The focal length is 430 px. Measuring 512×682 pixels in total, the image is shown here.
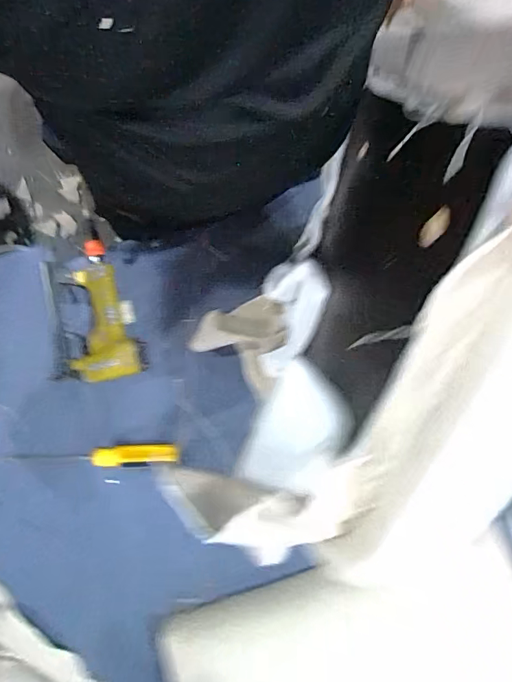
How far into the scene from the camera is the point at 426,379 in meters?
0.27

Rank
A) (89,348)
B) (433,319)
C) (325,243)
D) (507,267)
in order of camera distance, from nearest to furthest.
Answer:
(507,267) < (433,319) < (325,243) < (89,348)

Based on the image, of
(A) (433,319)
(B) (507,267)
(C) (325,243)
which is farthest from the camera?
(C) (325,243)

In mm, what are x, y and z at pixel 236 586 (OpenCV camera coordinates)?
(-35, 316, 652)

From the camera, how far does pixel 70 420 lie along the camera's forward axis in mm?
639

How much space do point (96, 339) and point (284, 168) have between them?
1.207 ft

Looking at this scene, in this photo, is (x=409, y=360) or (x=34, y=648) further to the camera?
(x=34, y=648)

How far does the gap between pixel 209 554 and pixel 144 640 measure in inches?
5.19

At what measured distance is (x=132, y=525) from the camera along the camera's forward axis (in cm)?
66.2

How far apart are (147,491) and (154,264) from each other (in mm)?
340

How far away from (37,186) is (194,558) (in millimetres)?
1263

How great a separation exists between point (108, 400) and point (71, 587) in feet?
0.81

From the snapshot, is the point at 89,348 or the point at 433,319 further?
the point at 89,348

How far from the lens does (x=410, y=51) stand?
0.36 meters

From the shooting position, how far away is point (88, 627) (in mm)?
643

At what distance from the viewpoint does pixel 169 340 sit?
669 millimetres

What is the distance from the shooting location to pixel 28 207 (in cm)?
133.5

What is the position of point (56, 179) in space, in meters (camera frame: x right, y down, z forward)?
(-0.692, -0.555, 1.332)

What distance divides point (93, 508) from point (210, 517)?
335mm

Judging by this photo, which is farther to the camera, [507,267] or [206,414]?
[206,414]

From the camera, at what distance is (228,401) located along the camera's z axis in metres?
0.68

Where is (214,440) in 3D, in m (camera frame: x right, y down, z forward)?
(-0.067, 0.137, 0.669)

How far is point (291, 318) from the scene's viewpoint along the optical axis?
0.61 m
